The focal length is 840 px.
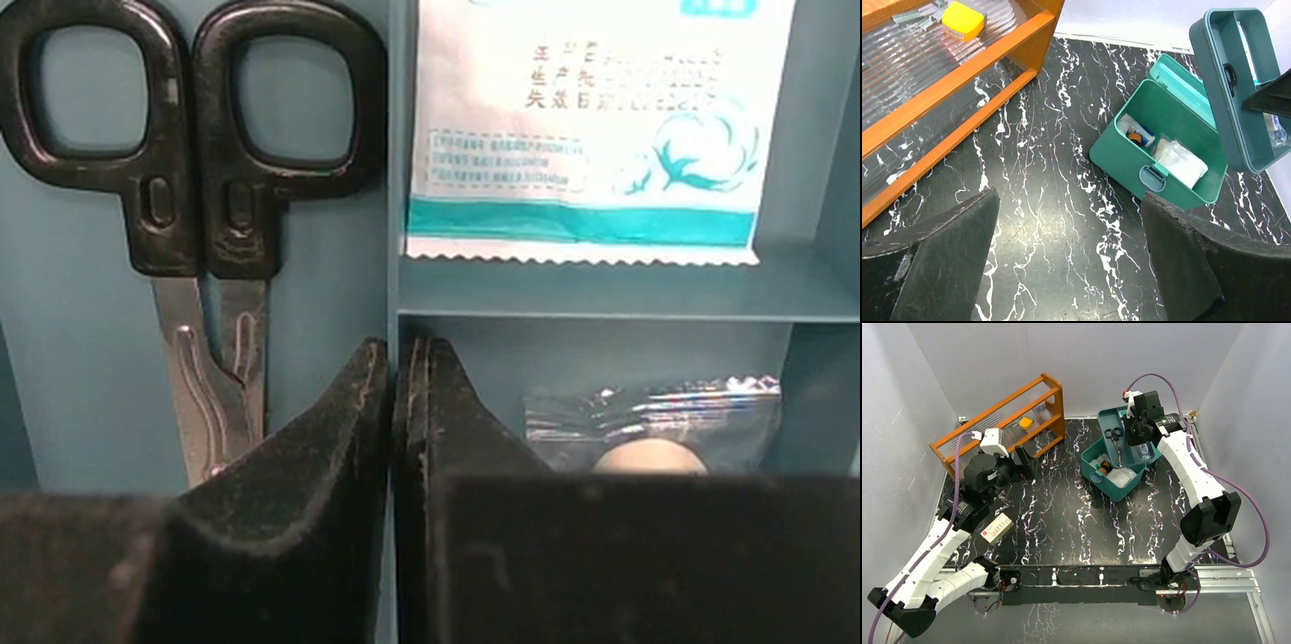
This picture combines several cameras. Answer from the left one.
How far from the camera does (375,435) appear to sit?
0.11m

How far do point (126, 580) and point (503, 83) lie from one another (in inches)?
4.07

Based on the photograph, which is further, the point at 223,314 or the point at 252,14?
the point at 223,314

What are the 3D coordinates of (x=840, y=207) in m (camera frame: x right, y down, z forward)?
(0.066, -0.019, 0.132)

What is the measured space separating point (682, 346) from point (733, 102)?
4.6 cm

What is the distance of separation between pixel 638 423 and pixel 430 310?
0.182ft

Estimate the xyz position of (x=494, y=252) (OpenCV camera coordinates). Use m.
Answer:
(0.011, -0.011, 0.135)

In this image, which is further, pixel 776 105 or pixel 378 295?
pixel 378 295

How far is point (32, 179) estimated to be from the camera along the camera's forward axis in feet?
0.45

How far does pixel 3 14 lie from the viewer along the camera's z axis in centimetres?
11.8

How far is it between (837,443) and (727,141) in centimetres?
5.5

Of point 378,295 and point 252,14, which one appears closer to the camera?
point 252,14

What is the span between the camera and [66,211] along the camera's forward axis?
139mm

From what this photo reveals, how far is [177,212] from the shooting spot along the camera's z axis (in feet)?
0.44

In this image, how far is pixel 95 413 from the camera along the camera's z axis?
159mm

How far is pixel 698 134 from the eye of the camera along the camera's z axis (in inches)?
5.05

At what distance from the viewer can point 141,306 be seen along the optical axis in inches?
5.84

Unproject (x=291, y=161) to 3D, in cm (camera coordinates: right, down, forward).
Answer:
(-2.3, -2.6, 13.5)

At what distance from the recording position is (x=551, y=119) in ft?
0.41

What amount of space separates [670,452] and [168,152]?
0.10 m
